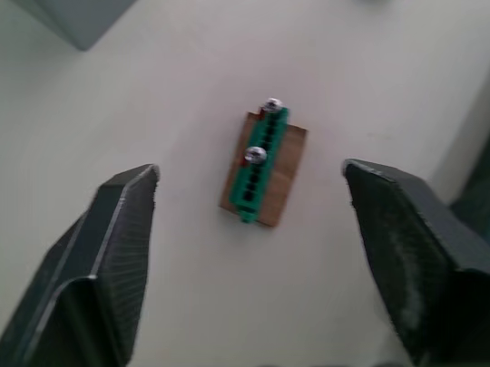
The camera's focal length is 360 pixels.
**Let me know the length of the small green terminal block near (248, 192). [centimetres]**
5.2 centimetres

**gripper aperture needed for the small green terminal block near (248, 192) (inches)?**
0.5 inches

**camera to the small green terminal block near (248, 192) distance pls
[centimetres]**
14.8 centimetres

